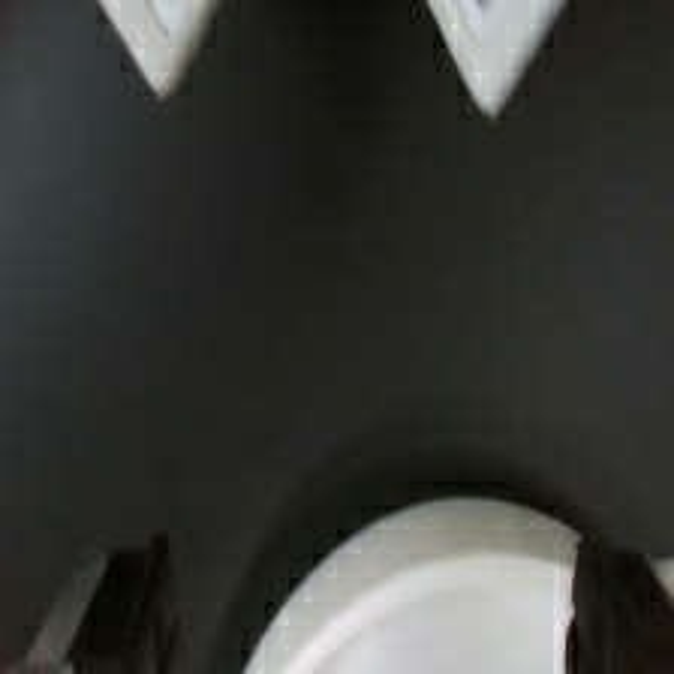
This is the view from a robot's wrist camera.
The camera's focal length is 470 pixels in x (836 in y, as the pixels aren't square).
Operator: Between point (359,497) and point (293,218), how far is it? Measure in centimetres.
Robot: Around 5.8 cm.
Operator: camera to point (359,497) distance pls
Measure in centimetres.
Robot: It's roughly 16.1 cm from the lens.
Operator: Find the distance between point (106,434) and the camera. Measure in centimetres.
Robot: Looks like 15.7 cm.
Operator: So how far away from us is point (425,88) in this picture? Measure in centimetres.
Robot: It's about 14.0 cm away.
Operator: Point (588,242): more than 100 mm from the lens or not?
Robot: Yes
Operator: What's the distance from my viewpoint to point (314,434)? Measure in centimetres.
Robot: Estimated at 15.6 cm.
